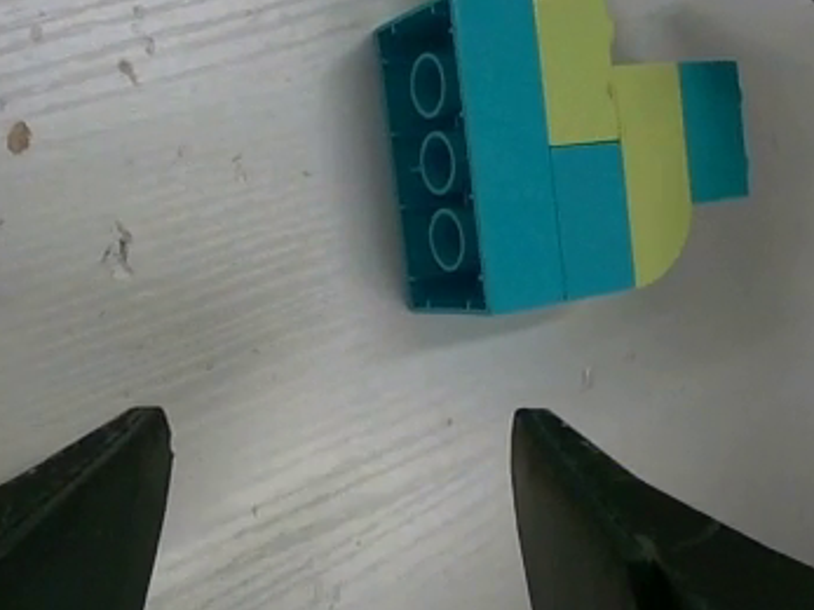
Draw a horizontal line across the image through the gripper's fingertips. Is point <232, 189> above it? yes
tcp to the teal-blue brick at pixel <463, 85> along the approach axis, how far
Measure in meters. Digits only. 0.065
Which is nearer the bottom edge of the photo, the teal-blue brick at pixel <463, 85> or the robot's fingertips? the robot's fingertips
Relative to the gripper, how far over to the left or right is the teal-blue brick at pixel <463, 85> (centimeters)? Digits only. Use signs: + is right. 2.1
